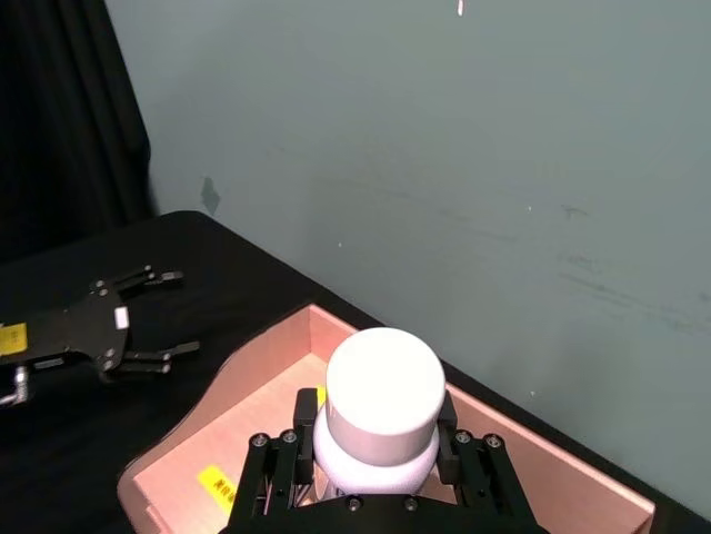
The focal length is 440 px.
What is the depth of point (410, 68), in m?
0.41
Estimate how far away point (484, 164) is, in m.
0.40
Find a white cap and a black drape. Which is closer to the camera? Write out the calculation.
White cap: pixel (383, 375), depth ≈ 12.5 cm
Black drape: pixel (74, 150), depth ≈ 85.6 cm
Comparison: 12.5 < 85.6
Closer: white cap
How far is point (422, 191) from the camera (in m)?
0.46
